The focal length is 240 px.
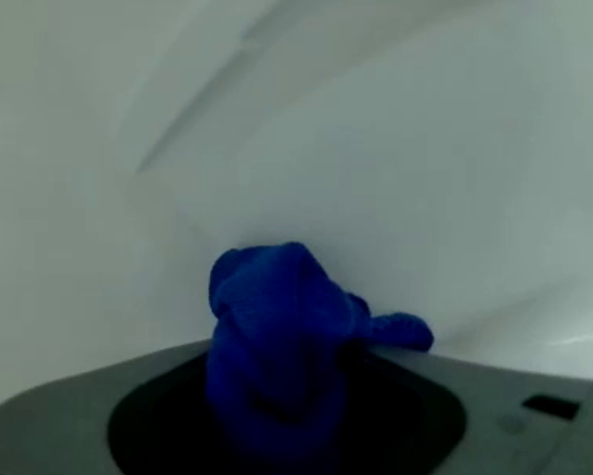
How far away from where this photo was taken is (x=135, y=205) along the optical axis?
100 millimetres

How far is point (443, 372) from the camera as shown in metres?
0.075

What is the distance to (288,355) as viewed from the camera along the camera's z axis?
0.088m

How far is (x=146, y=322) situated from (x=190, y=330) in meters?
0.026

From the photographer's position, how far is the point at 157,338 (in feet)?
0.362

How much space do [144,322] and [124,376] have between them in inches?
1.78

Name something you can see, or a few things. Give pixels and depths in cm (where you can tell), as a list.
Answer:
- bunched blue cloth (279,330): 8.9 cm
- white inner wall (242,54)

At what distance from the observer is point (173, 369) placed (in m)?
0.079

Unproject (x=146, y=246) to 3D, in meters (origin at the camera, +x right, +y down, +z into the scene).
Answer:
(-0.073, 0.005, 0.104)

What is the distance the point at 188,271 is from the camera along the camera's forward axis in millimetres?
107

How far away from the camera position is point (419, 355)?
3.57 inches

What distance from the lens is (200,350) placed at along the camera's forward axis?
0.095m

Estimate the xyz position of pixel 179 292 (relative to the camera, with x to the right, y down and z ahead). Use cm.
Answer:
(-5.7, 2.8, 10.9)
